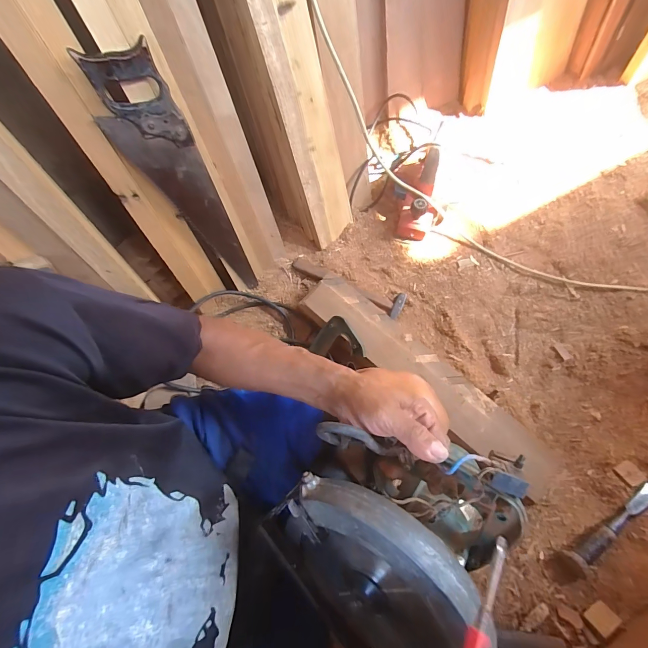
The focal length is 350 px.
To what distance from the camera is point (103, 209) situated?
2.572 ft

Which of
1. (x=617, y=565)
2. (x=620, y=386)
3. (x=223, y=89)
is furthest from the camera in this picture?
(x=620, y=386)

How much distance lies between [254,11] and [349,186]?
38.6cm

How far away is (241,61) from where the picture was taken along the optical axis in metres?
0.667

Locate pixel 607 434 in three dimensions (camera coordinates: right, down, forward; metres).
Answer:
(0.600, 0.233, 0.733)

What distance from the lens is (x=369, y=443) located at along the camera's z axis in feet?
1.060

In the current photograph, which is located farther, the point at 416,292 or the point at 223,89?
the point at 416,292

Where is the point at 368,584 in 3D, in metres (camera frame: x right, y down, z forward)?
(0.041, 0.243, 0.324)

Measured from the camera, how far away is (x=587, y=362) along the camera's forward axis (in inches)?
30.96

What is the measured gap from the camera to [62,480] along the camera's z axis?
230 millimetres

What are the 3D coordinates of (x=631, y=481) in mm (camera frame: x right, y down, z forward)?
(605, 311, 682)

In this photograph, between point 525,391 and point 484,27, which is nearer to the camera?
point 525,391

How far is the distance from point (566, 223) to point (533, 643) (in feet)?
2.995

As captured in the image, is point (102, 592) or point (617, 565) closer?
point (102, 592)

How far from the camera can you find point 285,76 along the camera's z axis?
628 mm

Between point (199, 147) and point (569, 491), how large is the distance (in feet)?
3.109

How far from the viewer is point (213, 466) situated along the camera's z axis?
42.1 centimetres

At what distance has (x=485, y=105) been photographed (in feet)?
3.341

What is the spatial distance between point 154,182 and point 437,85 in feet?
2.884

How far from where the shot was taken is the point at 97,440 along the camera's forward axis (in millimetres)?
267

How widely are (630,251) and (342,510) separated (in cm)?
103.9

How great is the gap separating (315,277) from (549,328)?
1.855ft

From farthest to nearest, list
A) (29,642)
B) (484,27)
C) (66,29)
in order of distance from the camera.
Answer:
(484,27) > (66,29) > (29,642)
